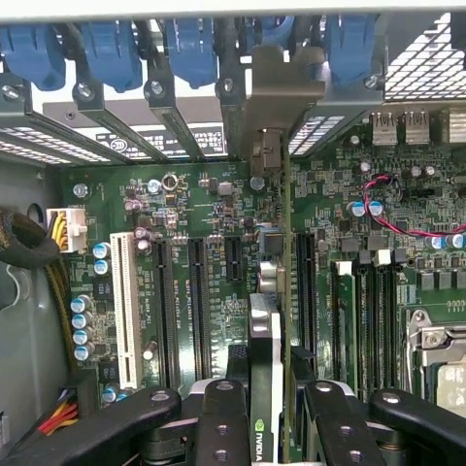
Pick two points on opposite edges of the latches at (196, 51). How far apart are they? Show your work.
Real size ≈ 1.2 cm
Endpoints: (168, 56), (213, 49)
Apparent size = √((213 - 168)² + (56 - 49)²) = 46 px
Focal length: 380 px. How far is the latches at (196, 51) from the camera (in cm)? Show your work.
Depth = focal length · real size / apparent size = 380 · 1.2 / 46 = 9.9 cm
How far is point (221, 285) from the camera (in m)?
0.221
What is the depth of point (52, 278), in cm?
20.7
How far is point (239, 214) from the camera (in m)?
0.219
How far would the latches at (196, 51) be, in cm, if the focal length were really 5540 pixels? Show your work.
Depth = focal length · real size / apparent size = 5540 · 1.2 / 46 = 144.5 cm
